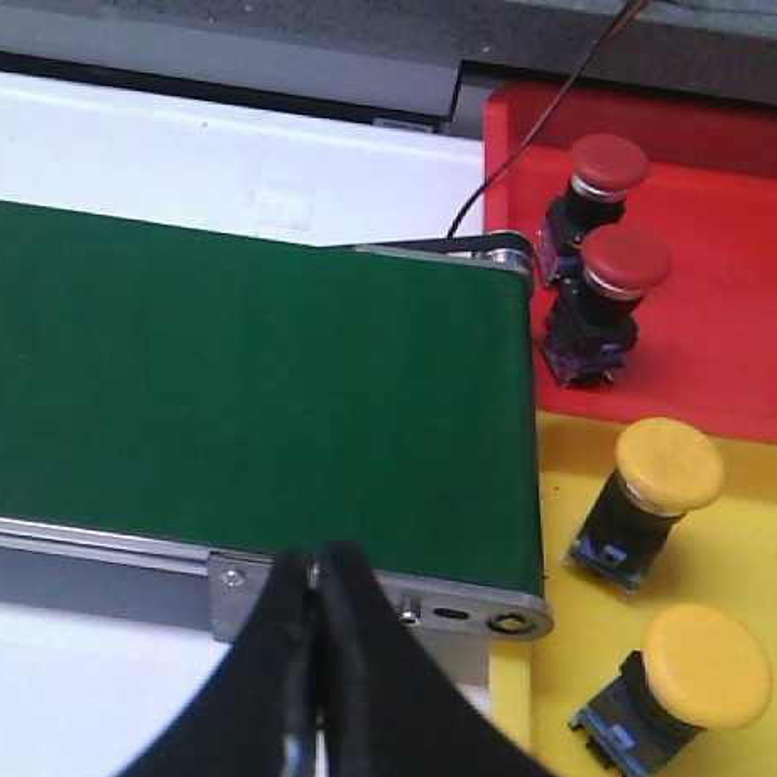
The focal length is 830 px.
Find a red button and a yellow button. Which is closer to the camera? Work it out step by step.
Red button: pixel (610, 164), depth ≈ 39.3 cm
Yellow button: pixel (708, 668), depth ≈ 24.5 cm
Comparison: 24.5 < 39.3
Answer: yellow button
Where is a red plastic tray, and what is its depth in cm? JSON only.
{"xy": [745, 353], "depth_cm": 42.8}
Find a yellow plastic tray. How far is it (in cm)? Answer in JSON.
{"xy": [767, 556], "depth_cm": 35.5}
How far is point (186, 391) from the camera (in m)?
0.309
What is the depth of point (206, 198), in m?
0.484
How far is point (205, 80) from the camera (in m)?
0.537
